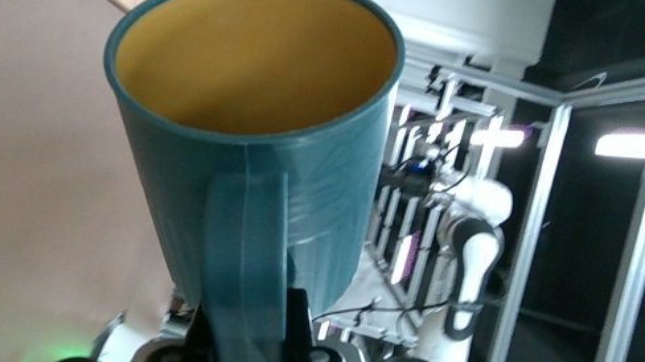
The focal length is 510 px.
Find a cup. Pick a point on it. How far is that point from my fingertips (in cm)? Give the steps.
Where the fingertips would meet: at (254, 316), depth ~ 16.4 cm
Cup: at (254, 81), depth ~ 17.9 cm
Ahead = object depth - fingertip depth = 17.9 - 16.4 = 1.5 cm
Right of the fingertips ~ -0.1 cm
Down from the fingertips ~ -7.7 cm
Total distance = sqrt(ahead**2 + right**2 + down**2) = sqrt(1.5**2 + (-0.1)**2 + (-7.7)**2) = 7.8 cm
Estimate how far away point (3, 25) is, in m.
0.495
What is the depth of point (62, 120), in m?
0.669
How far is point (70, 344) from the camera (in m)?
0.943
